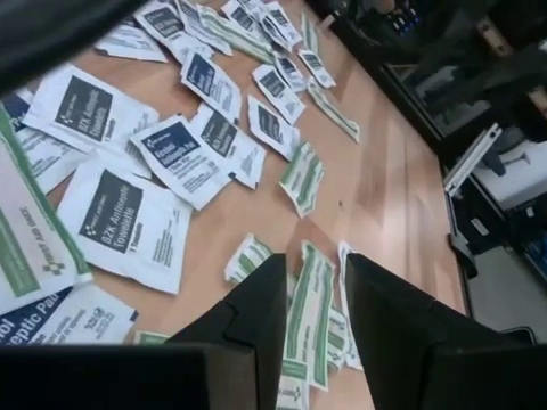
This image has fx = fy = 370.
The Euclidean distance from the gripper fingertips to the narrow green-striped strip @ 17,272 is 9.9 centimeters.
